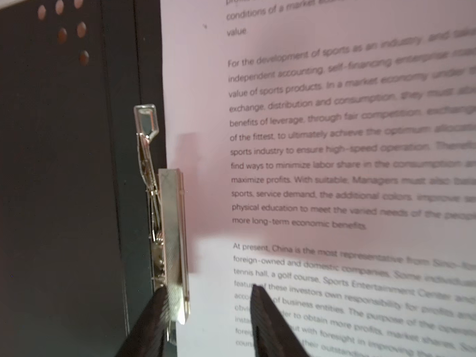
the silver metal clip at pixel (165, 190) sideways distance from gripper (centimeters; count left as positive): 2.1
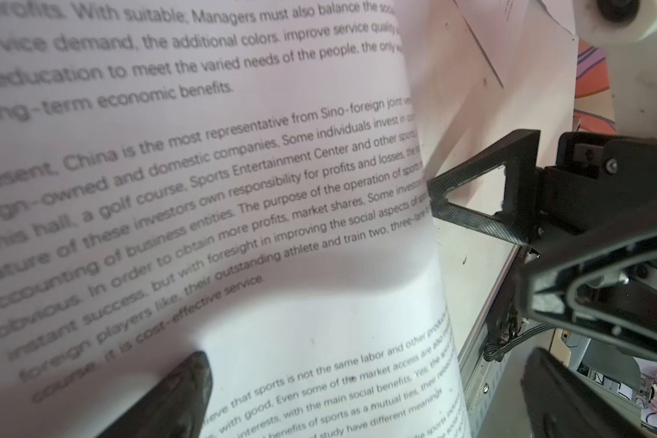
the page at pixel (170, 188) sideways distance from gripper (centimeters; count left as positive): 5.0
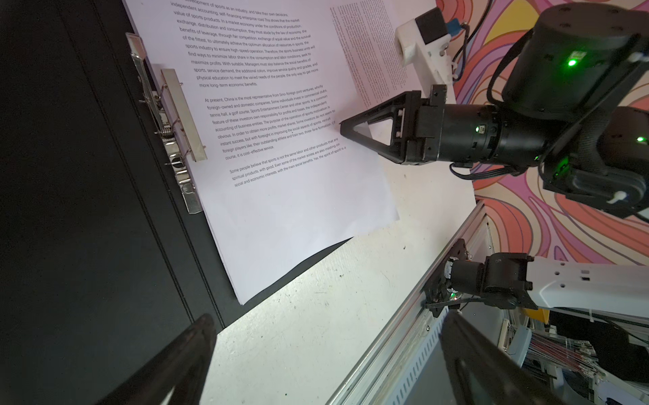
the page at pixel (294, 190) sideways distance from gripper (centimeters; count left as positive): 3.5
